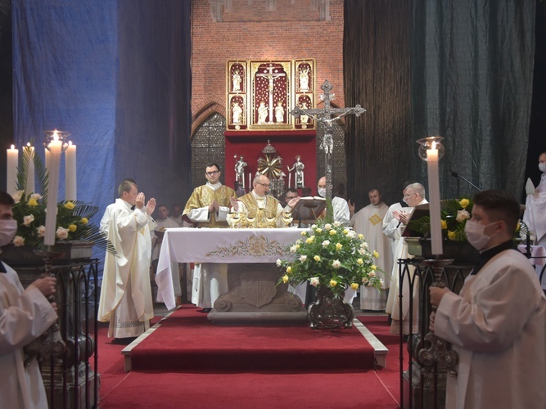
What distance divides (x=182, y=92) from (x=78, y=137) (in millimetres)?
6312

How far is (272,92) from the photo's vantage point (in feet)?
52.6

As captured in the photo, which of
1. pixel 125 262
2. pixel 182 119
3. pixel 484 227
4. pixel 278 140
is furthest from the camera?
pixel 278 140

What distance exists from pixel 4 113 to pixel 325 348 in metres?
7.32

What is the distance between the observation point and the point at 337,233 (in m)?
6.62

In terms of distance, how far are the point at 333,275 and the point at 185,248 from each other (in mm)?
1743

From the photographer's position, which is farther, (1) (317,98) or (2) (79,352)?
(1) (317,98)

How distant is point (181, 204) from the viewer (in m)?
13.1

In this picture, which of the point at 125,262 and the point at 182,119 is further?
the point at 182,119

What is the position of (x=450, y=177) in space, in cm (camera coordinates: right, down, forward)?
(239, -36, 840)

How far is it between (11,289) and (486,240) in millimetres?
2110

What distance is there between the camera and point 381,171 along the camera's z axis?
33.9 ft

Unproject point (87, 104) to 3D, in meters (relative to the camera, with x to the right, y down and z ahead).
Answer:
(-2.41, -1.31, 8.05)

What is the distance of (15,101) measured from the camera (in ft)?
26.3

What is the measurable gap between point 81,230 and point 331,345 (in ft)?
8.73

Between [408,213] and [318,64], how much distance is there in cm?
1097

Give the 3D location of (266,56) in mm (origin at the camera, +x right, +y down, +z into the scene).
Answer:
(-185, -4158, 17375)

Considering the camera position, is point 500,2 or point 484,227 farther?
point 500,2

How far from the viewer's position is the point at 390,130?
988 centimetres

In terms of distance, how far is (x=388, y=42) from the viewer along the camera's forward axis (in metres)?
10.2

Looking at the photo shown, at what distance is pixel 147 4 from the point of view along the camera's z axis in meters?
10.1

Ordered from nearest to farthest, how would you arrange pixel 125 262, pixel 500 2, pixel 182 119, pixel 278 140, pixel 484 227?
pixel 484 227, pixel 125 262, pixel 500 2, pixel 182 119, pixel 278 140

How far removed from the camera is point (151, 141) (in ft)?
33.6
